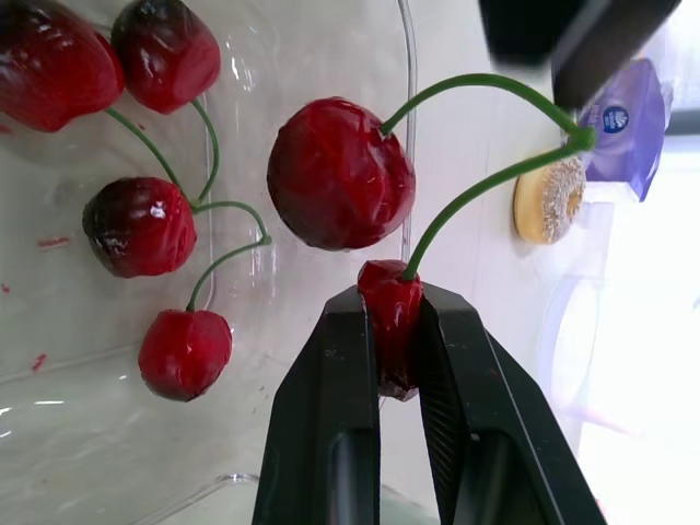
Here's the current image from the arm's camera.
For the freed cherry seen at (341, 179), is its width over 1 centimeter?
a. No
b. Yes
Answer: b
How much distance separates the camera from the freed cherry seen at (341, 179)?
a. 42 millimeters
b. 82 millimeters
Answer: b
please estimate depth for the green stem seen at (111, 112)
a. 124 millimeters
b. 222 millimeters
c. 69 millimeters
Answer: a
